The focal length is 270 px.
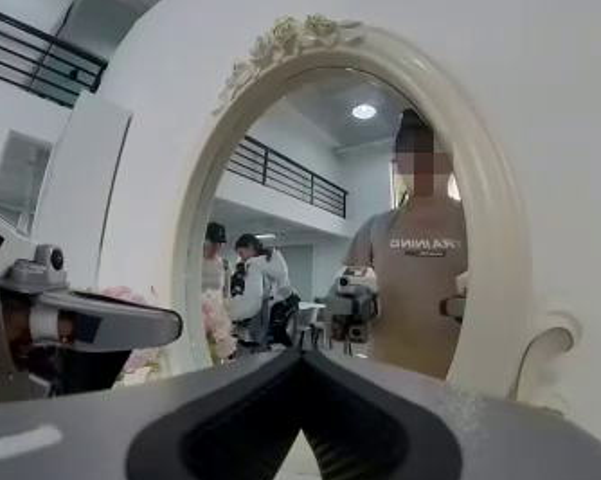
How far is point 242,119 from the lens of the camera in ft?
1.46

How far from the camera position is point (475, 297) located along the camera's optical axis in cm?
18.6

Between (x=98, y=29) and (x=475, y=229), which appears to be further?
(x=98, y=29)

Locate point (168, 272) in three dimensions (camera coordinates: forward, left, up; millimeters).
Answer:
(464, 239, -61)

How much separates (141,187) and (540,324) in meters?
0.89

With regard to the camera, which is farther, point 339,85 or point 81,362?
point 339,85

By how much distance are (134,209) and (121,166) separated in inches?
12.70

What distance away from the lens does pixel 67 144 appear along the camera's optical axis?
0.82m

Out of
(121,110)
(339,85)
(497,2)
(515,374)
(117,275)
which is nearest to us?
(515,374)

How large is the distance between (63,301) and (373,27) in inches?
16.07

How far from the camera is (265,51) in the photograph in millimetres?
371

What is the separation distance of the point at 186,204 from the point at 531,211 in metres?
0.49

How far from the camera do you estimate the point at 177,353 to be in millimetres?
421

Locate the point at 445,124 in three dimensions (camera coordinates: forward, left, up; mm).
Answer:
(210, -128, 100)

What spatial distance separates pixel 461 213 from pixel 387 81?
17.0 cm

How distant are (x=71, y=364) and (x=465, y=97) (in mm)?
392

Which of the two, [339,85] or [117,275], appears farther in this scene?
[117,275]

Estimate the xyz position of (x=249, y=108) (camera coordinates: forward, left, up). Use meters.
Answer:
(0.429, 0.088, 0.224)

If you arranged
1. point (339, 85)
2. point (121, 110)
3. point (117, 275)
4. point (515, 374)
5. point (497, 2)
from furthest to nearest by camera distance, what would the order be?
point (121, 110)
point (117, 275)
point (339, 85)
point (497, 2)
point (515, 374)

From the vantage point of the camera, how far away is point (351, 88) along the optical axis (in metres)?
0.32

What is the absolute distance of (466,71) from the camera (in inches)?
8.53

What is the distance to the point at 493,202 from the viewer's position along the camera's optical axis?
18.0 cm

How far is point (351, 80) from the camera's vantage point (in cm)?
31.9
